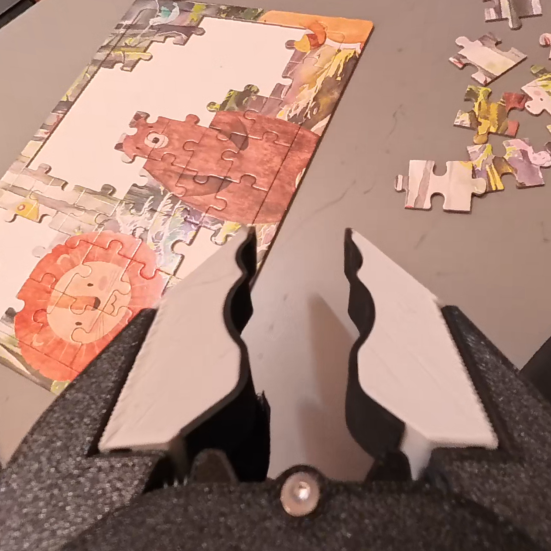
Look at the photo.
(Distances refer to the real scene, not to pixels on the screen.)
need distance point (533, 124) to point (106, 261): 10.5 in
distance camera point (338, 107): 8.8 in
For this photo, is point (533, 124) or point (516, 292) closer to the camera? Point (516, 292)
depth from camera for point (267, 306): 7.5 in
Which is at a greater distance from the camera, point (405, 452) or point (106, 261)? Point (106, 261)
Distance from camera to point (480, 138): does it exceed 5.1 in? Yes
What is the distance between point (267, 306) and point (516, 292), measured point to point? 4.9 in
